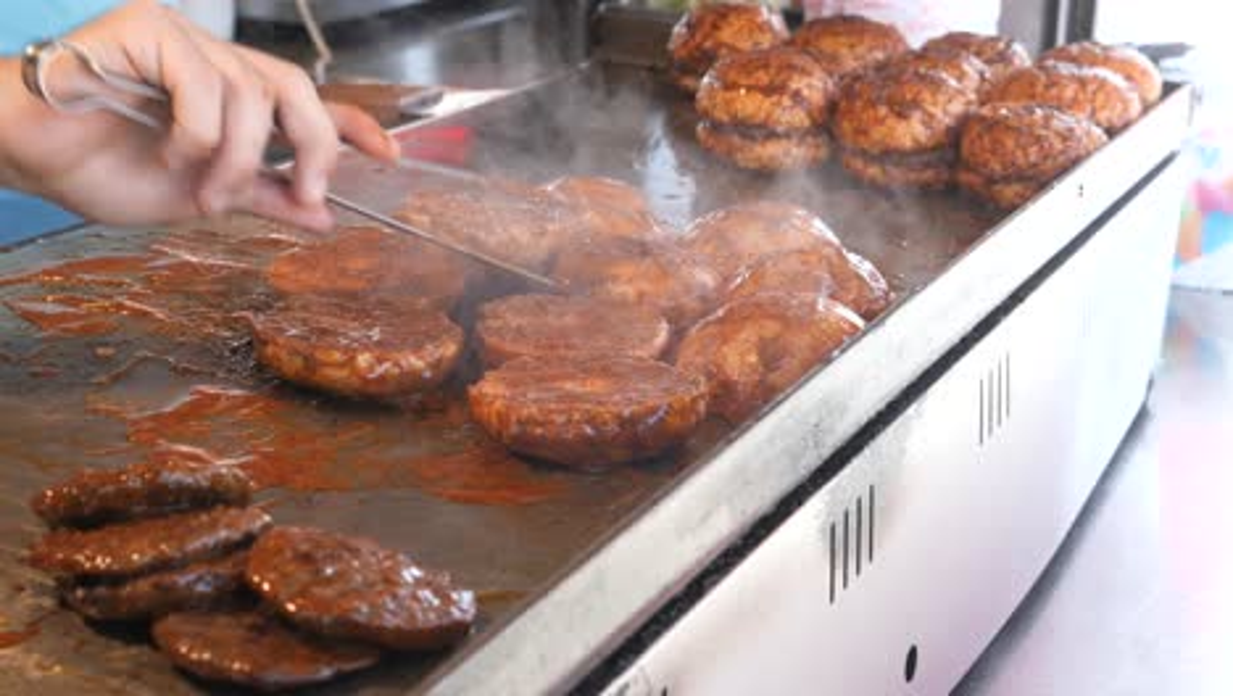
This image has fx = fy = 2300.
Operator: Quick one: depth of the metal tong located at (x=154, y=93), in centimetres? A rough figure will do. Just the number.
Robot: 97
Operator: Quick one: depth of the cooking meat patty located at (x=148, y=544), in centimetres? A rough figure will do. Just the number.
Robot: 83
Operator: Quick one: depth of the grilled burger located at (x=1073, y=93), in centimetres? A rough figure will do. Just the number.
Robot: 132
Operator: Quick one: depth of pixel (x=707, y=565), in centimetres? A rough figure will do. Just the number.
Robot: 87
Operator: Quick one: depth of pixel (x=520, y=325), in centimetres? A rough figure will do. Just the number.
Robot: 104
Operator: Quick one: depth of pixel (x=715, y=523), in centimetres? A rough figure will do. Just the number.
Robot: 87
